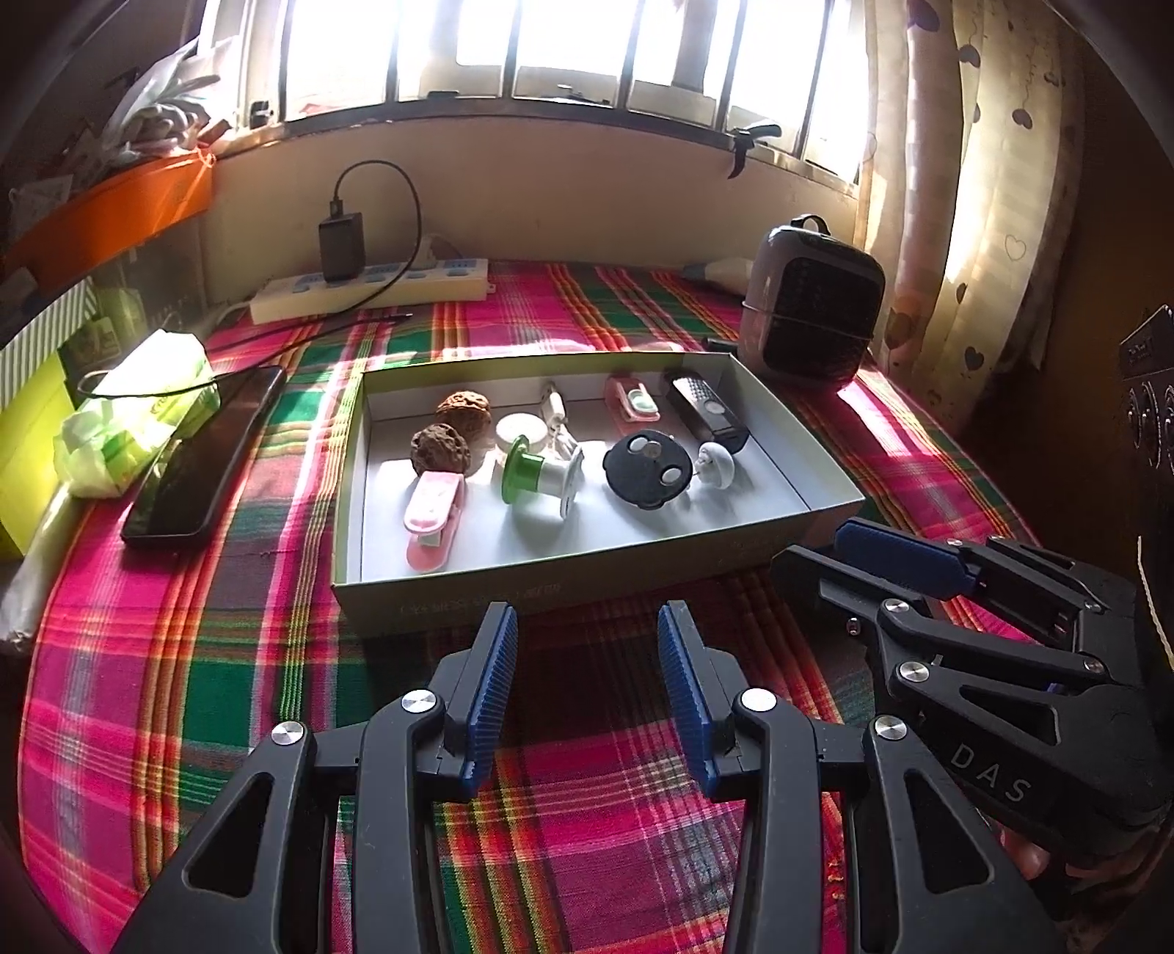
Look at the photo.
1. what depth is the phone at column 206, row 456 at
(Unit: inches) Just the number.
8.1
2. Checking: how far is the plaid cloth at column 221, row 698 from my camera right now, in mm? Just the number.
124
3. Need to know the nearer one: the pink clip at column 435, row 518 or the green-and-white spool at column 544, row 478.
pink clip
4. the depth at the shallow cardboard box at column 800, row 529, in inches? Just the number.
7.7
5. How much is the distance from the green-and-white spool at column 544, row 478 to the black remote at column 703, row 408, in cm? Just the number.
11.7
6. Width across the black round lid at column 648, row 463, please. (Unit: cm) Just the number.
4.1
